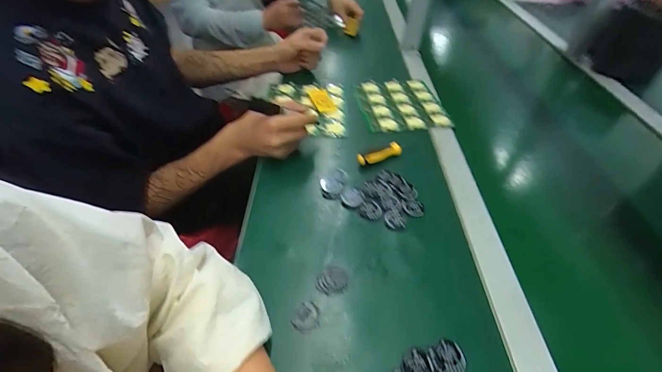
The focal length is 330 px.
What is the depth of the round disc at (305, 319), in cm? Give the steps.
Opposite edges: (305, 301), (305, 333)
Actual size ≈ 3.4 cm
Apparent size = 333 − 301 = 32 px
Depth = focal length × actual size ÷ apparent size = 330 × 3.4 ÷ 32 = 35.1 cm
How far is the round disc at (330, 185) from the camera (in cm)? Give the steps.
Opposite edges: (320, 184), (343, 186)
Actual size ≈ 3.6 cm
Apparent size = √((343 − 320)² + (186 − 184)²) = 23 px
Depth = focal length × actual size ÷ apparent size = 330 × 3.6 ÷ 23 = 51.7 cm
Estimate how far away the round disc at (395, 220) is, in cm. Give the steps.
Opposite edges: (384, 220), (405, 220)
Actual size ≈ 2.9 cm
Apparent size = 405 − 384 = 21 px
Depth = focal length × actual size ÷ apparent size = 330 × 2.9 ÷ 21 = 45.6 cm
